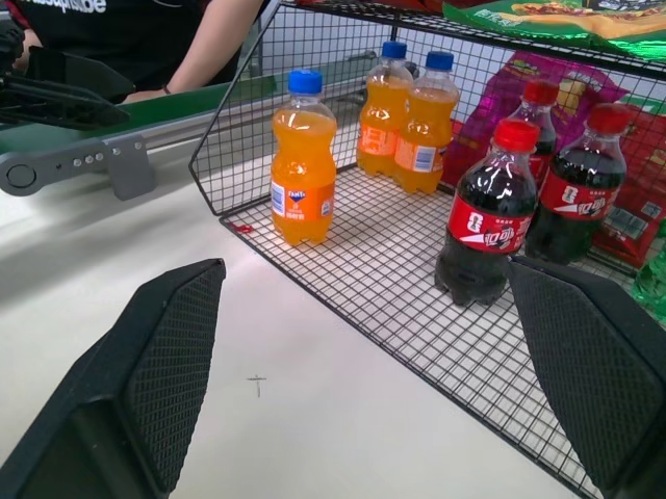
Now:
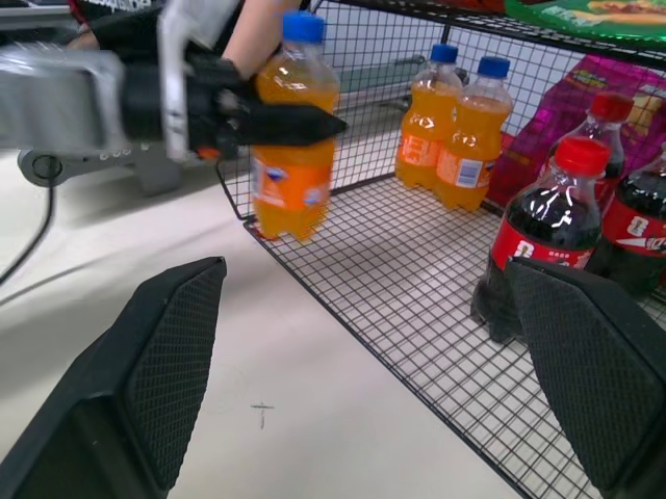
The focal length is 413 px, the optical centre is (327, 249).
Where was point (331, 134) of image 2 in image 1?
moved
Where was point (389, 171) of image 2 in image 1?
[351, 161]
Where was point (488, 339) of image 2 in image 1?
[452, 304]
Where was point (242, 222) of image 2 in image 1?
[218, 218]
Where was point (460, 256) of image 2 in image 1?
[422, 234]
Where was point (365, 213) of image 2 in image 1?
hidden
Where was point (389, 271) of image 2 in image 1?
[359, 253]
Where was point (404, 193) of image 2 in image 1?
[366, 182]
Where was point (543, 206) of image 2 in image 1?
[488, 181]
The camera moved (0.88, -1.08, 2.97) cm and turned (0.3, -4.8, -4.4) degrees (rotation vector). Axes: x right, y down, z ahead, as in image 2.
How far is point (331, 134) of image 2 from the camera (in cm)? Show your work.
Match in image 1: it moved, so can't triangulate
Depth by eye ≈ 26.3 cm
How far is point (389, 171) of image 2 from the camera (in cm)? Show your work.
Match in image 1: (351, 161)
Lens distortion: small
Without the rotation = (351, 161) rotated by (-0.3, 4.8, 4.4) degrees = (393, 166)
Parallax in y = 166 - 171 = -5 px, too small to triangulate
Depth by eye ≈ 53.3 cm
